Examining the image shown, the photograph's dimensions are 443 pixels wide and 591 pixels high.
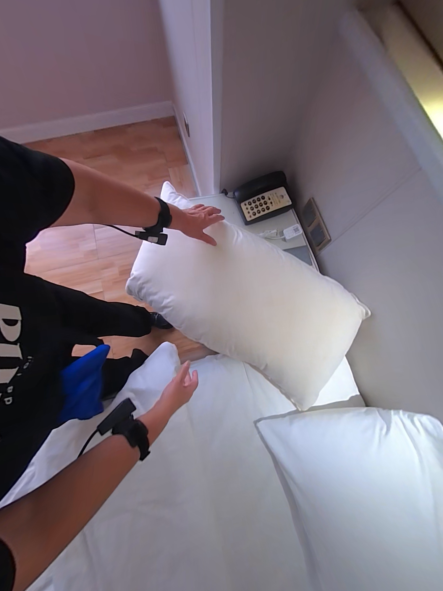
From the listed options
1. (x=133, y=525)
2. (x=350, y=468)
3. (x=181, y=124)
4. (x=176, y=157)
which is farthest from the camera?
(x=176, y=157)

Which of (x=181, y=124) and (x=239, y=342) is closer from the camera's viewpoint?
(x=239, y=342)

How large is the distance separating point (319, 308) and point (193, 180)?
1.45 meters

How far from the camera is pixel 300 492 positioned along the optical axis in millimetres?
580

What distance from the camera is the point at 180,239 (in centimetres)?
58.3

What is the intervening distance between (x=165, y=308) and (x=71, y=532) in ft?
1.49

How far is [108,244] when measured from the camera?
143.3 centimetres

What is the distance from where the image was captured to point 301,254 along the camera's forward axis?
2.448 feet

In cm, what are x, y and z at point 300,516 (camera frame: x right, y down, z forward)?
(24.3, 68.3, 62.7)

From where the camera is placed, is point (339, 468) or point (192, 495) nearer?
point (339, 468)

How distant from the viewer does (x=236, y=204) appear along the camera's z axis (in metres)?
0.81

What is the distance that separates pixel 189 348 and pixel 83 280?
85.4cm

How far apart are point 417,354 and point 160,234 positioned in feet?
3.25

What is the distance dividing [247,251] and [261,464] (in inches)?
26.93

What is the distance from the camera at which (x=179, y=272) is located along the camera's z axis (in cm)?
60.7

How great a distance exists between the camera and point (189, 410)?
653 millimetres

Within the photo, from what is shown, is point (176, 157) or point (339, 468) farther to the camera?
point (176, 157)

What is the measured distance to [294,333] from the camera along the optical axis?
1.831 feet

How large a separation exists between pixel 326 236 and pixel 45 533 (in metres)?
0.90

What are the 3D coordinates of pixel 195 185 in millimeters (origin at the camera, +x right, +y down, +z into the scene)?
(-204, -872, 1575)

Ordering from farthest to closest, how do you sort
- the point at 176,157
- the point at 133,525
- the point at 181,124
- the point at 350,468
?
1. the point at 176,157
2. the point at 181,124
3. the point at 133,525
4. the point at 350,468

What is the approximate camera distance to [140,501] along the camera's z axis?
1.954 ft

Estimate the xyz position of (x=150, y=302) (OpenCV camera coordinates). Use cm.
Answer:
(-24.0, 2.1, 66.8)
